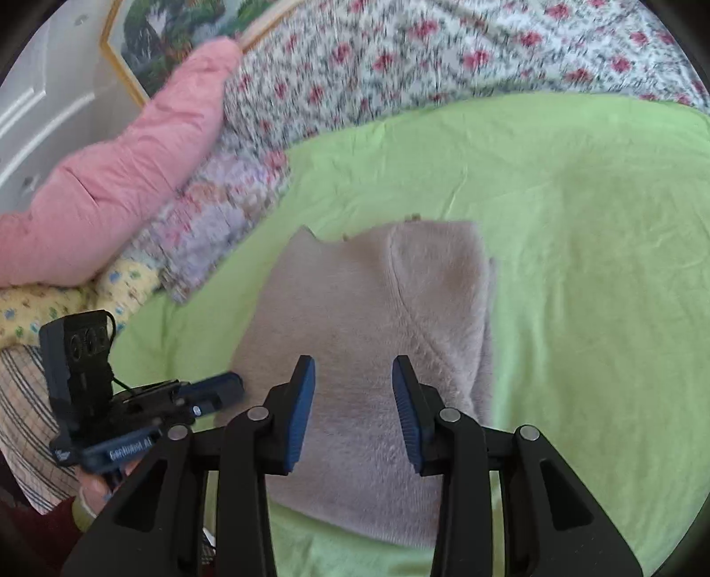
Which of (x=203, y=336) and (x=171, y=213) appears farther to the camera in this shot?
(x=171, y=213)

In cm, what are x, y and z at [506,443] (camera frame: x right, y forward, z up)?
(4.8, 6.5, -4.6)

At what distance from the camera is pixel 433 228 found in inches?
9.12

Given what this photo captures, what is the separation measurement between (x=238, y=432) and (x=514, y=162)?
0.436m

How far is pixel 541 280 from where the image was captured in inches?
8.38

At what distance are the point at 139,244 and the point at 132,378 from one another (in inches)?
12.43

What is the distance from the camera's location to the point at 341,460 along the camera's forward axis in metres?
0.151

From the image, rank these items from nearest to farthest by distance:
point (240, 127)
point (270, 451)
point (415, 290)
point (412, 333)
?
point (270, 451) → point (412, 333) → point (415, 290) → point (240, 127)

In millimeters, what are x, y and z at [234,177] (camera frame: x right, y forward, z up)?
(-295, 599, 288)

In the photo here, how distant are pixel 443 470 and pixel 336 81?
1.996 ft

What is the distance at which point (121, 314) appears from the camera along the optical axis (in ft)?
1.533

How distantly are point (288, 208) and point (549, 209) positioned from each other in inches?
19.84

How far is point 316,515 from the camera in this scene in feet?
0.451

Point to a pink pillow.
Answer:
[129, 169]

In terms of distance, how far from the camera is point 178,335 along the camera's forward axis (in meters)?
0.450

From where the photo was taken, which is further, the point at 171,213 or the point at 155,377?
the point at 171,213

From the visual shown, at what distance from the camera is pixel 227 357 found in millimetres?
344

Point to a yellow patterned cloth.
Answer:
[67, 306]

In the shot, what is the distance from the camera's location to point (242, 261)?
52.0 cm
